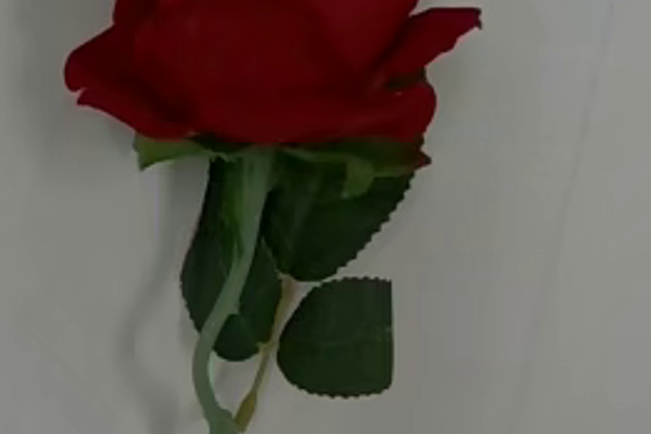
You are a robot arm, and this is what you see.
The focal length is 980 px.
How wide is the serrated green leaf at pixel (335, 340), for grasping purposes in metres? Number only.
0.029
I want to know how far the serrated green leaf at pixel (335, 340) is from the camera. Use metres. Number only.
0.267
